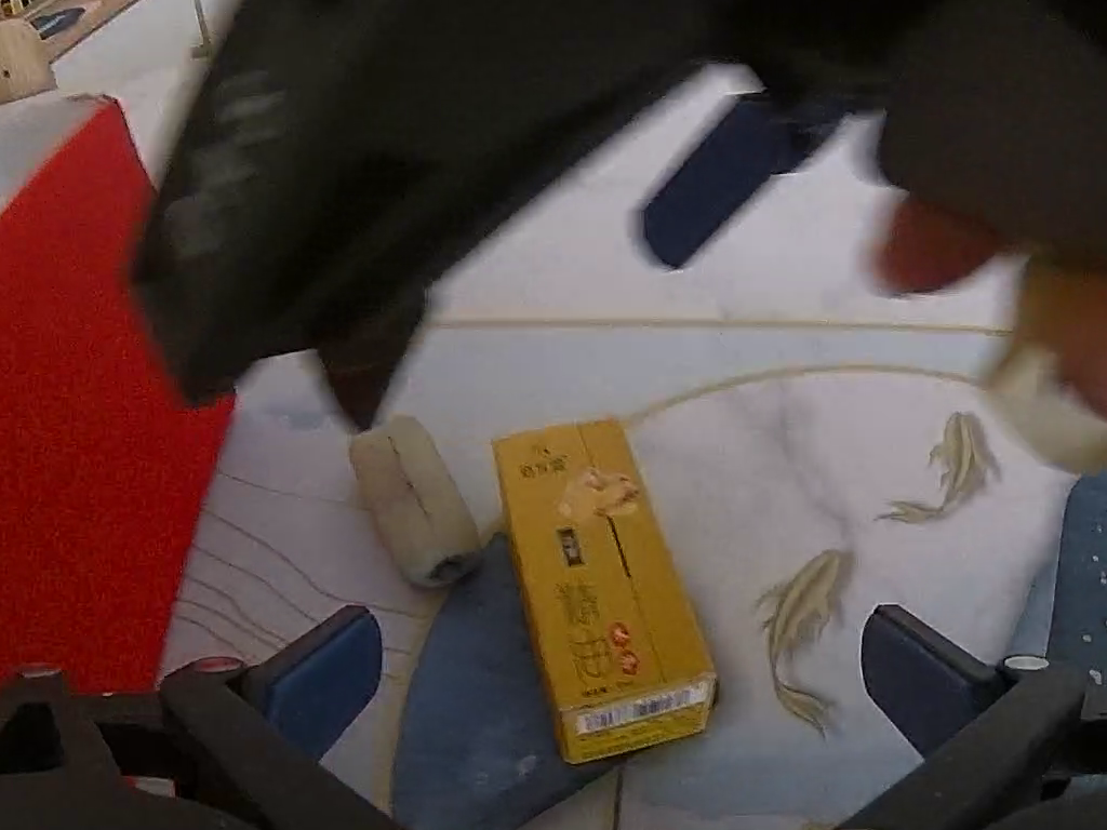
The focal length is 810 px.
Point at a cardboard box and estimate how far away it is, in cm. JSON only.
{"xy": [616, 636], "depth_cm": 14.9}
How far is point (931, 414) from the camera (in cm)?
23.0
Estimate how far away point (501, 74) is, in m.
0.066
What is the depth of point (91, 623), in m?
0.145
